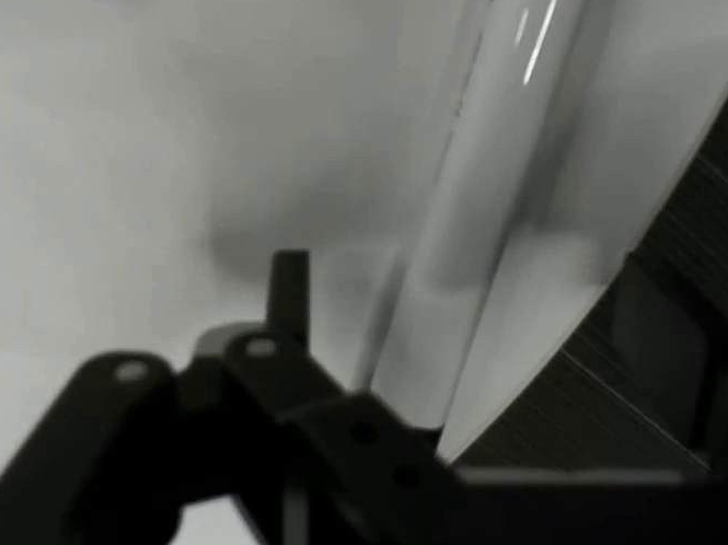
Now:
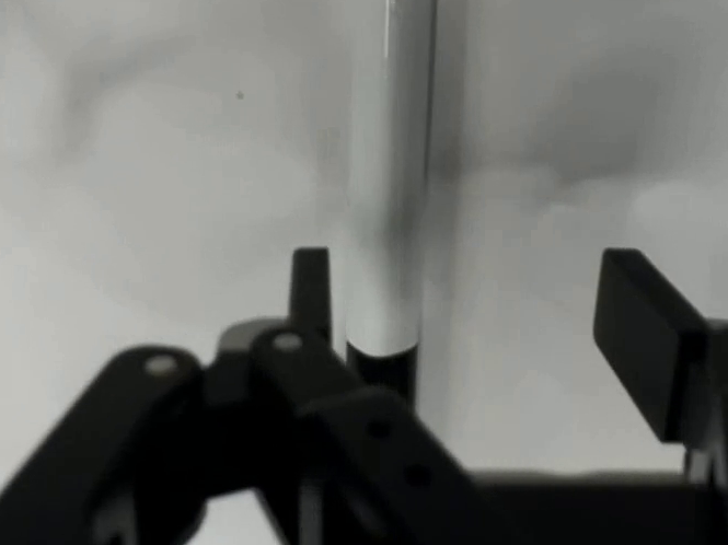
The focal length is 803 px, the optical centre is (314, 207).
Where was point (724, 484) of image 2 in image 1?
on the gripper
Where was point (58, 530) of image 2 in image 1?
on the gripper
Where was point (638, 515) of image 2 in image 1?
on the gripper
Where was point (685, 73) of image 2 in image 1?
out of view
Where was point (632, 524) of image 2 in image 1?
on the gripper
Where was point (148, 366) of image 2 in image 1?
on the gripper
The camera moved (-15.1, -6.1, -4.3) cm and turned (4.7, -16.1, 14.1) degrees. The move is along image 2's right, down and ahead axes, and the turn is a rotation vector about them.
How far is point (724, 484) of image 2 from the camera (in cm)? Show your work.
Match in image 1: it moves with the camera, so can't triangulate
Estimated depth ~ 8.7 cm
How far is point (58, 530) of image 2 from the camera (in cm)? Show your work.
Match in image 1: it moves with the camera, so can't triangulate
Estimated depth ~ 8.5 cm
